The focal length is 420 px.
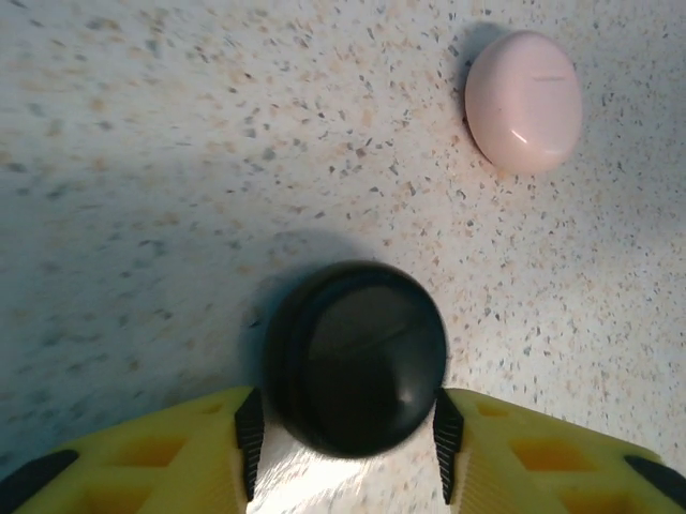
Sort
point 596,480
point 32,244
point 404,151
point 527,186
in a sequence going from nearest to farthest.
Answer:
point 596,480 → point 32,244 → point 404,151 → point 527,186

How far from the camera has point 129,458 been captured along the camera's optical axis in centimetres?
6.9

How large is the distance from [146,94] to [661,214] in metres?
0.247

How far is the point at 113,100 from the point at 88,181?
0.064ft

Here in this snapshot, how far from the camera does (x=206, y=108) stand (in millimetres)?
103

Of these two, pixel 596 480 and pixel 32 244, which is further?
pixel 32 244

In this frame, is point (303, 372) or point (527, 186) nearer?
point (303, 372)

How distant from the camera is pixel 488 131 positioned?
5.47 inches

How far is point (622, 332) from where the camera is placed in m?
0.191

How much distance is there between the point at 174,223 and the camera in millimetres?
97

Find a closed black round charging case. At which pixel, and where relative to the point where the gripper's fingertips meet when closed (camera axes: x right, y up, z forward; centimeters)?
(356, 359), offset (0.2, 1.0, 0.5)

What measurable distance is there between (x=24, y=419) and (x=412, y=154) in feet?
0.392

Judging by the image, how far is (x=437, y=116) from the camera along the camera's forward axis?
14.2 centimetres

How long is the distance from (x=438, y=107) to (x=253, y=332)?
97 millimetres

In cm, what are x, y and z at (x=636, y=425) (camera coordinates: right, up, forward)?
(13.6, -7.9, 19.1)

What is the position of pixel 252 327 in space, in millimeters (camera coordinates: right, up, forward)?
(-23, -18, 105)

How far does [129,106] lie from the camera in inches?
3.70

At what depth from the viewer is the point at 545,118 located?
0.140 meters
